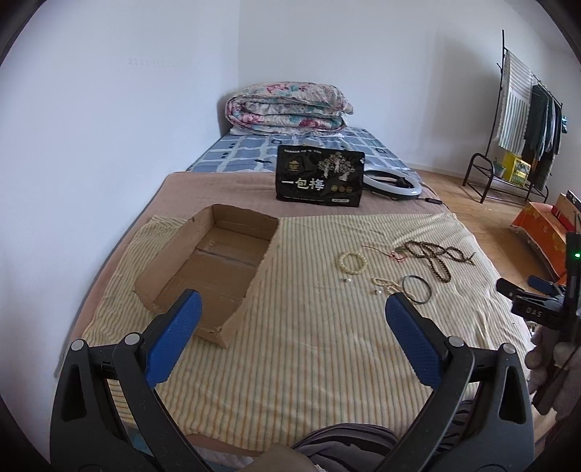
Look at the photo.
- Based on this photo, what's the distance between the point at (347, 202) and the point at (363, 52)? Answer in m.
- Approximately 1.50 meters.
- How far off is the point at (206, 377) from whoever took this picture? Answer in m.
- Approximately 0.24 meters.
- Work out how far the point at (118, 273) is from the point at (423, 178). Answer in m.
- Approximately 2.10 meters.
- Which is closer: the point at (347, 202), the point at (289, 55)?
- The point at (347, 202).
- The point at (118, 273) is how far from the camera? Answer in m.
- Approximately 0.36 meters.
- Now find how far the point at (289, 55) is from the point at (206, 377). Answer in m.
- Approximately 1.84 meters.
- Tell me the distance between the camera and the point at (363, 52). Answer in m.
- Approximately 1.26 meters.
